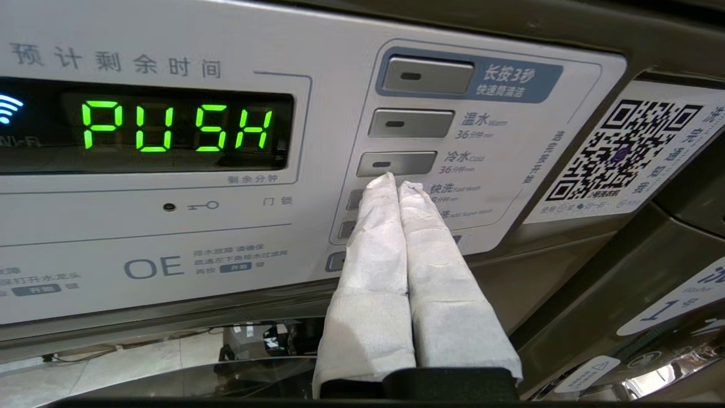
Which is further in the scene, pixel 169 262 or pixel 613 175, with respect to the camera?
pixel 613 175

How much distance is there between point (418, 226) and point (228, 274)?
7.2cm

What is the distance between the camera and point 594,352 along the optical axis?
1.428ft

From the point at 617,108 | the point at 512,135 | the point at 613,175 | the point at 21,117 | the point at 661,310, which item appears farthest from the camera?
the point at 661,310

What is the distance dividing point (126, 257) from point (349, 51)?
0.088m

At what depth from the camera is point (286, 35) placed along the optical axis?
7.9 centimetres

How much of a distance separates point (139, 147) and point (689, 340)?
0.766 meters

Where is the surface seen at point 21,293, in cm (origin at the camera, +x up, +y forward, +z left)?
(-2.4, 10.7, 9.9)

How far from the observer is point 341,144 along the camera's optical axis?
106 mm

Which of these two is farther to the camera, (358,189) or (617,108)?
(617,108)

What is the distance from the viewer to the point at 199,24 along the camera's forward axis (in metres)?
0.073

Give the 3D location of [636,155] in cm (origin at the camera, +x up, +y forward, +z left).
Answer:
(2.8, 19.0, -14.1)

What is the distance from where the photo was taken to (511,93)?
0.115m

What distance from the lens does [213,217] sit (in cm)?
11.1

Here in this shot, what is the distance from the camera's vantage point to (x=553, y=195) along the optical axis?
192 millimetres

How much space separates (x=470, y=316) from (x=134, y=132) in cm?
8.6

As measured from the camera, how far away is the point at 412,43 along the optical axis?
0.091m

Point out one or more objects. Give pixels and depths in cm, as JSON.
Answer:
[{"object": "flat silver buttons", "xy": [396, 162], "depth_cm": 12.0}]
